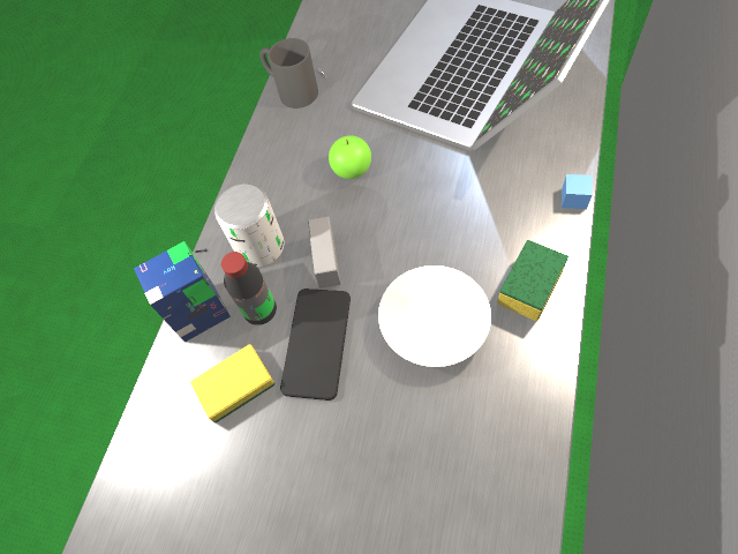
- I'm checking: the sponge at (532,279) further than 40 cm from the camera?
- Yes.
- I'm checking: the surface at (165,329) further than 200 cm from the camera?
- No.
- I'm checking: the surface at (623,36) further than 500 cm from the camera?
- No.
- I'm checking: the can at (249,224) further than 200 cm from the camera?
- No.
